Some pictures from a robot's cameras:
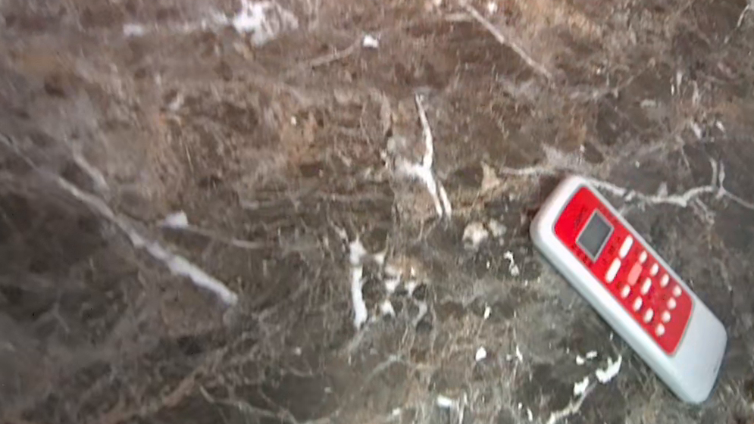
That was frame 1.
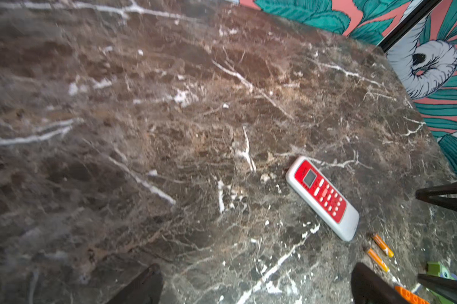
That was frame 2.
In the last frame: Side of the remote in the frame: right.
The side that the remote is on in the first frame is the right.
